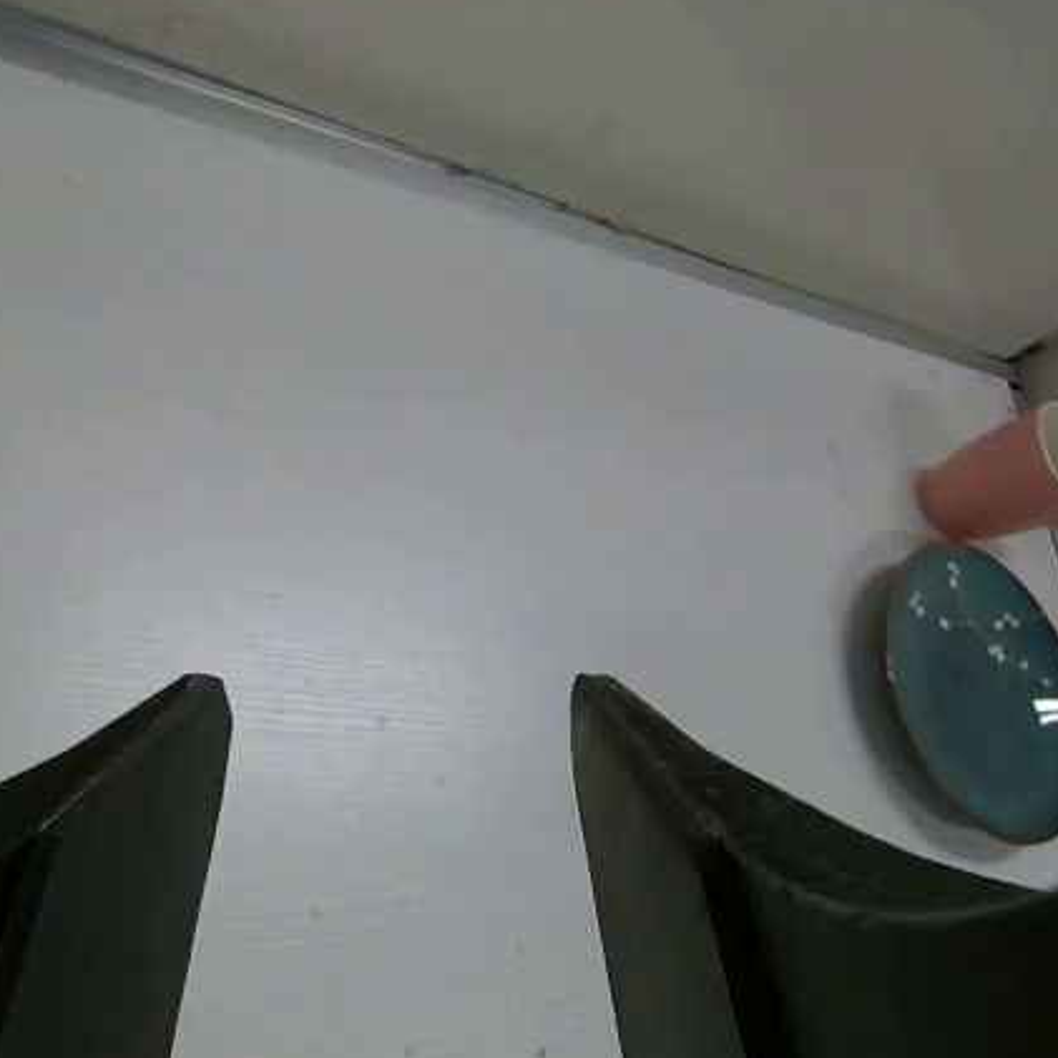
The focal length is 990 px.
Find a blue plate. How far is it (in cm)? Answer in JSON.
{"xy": [981, 669], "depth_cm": 70.8}
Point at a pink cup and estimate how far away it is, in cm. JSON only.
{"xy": [1036, 471], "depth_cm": 68.1}
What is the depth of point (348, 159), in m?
0.59
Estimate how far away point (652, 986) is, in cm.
9.8
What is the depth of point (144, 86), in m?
0.54
